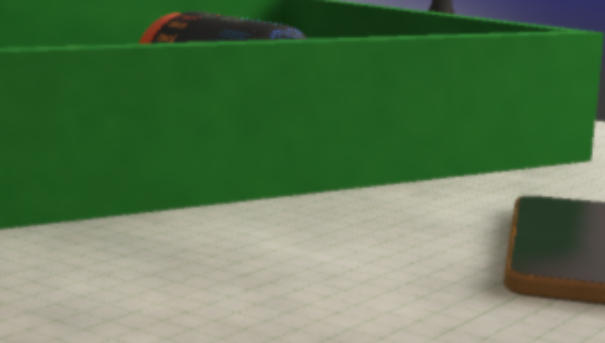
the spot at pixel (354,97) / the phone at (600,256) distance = 168 mm
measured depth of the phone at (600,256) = 499 mm
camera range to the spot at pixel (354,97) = 622 mm
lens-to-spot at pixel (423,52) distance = 645 mm
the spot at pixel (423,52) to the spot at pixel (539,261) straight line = 188 mm
